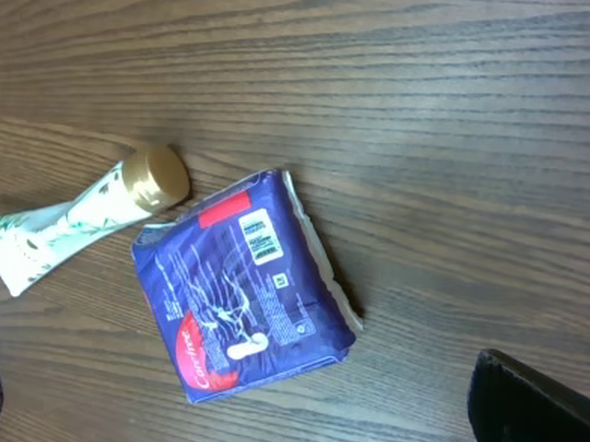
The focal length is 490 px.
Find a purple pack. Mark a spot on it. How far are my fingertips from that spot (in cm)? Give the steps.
Where the fingertips would meet: pixel (230, 375), depth ≈ 9.5 cm
Purple pack: pixel (258, 320), depth ≈ 31.4 cm
Forward = object depth - fingertip depth = 31.4 - 9.5 = 21.9 cm
Right of the fingertips ≈ 1.7 cm
Down from the fingertips ≈ 4.5 cm
Total distance = √(forward² + right² + down²) = √(21.9² + 1.7² + 4.5²) = 22.4 cm
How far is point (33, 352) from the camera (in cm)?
46.5
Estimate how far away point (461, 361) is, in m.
0.325
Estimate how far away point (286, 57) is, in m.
0.351
